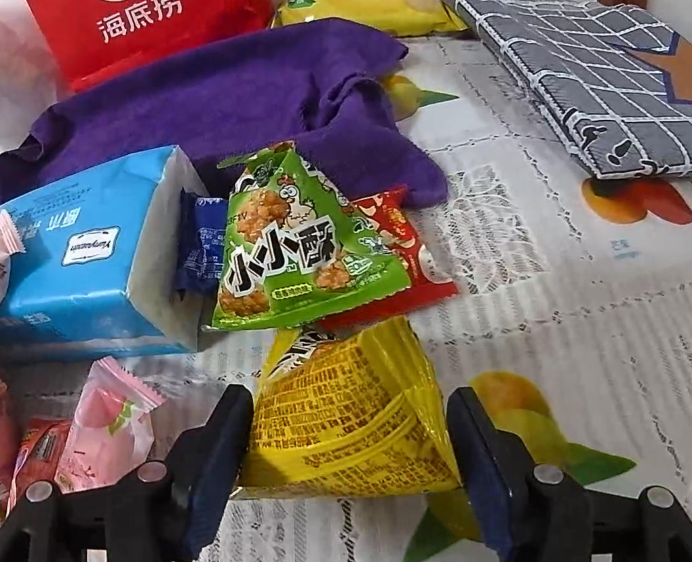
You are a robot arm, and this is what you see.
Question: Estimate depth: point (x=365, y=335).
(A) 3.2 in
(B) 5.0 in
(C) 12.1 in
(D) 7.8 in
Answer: (A)

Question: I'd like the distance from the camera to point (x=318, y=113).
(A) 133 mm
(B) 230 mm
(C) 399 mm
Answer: (B)

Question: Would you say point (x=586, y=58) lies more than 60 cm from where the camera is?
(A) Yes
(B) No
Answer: (B)

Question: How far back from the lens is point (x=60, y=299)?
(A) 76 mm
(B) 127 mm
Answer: (B)

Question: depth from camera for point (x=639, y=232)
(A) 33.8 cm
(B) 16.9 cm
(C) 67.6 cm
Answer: (B)

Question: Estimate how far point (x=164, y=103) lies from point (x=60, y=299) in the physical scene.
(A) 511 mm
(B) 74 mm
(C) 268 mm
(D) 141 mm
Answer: (C)

